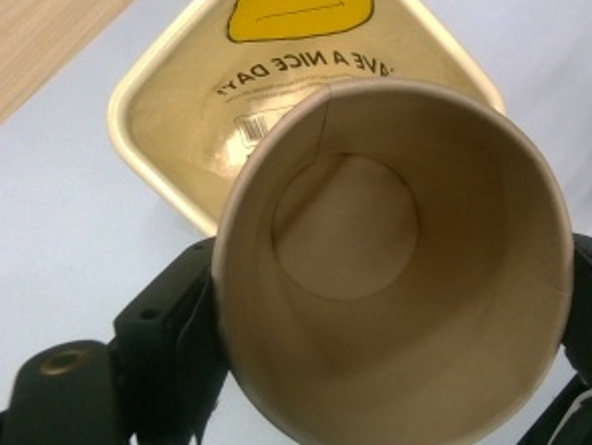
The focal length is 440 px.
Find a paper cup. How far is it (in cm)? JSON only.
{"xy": [391, 262], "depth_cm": 15.6}
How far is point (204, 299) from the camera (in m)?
0.071
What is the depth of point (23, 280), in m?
0.324
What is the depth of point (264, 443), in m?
0.366
